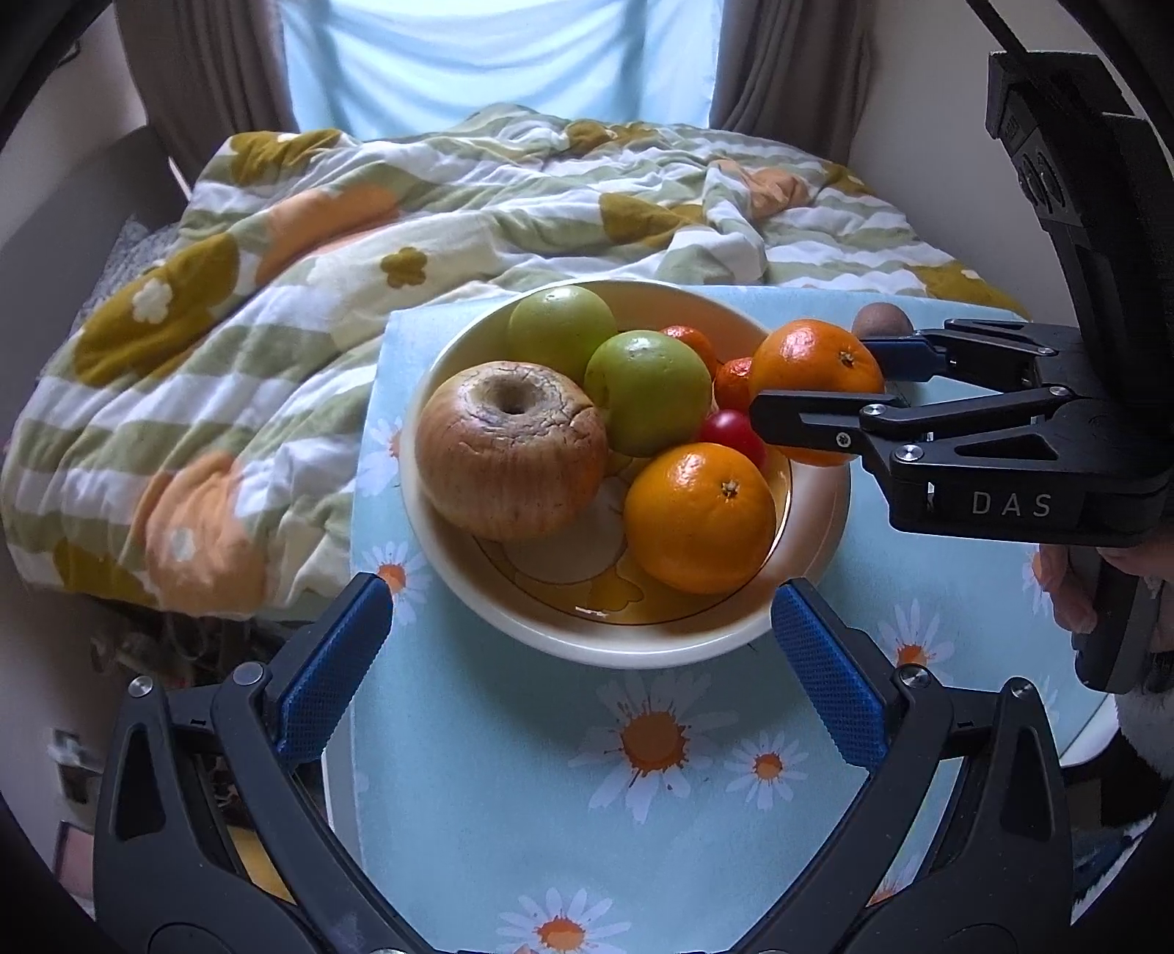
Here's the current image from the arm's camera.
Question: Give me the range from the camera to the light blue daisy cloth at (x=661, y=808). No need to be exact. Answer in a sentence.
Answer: In camera coordinates, the light blue daisy cloth at (x=661, y=808) has a depth of 13 centimetres.

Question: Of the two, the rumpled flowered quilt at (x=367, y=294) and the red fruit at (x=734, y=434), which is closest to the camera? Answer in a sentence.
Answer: Depth-wise, of the rumpled flowered quilt at (x=367, y=294) and the red fruit at (x=734, y=434), the nearer is the red fruit.

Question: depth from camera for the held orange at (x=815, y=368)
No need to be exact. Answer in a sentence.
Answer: Seen from the camera, the held orange at (x=815, y=368) lies at a depth of 14 centimetres.

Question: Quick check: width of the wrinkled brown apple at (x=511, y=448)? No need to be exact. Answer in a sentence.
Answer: Side to side, the width of the wrinkled brown apple at (x=511, y=448) is about 7 centimetres.

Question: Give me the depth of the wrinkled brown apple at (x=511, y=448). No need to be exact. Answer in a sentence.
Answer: Looking through the camera, the wrinkled brown apple at (x=511, y=448) is about 14 centimetres away.

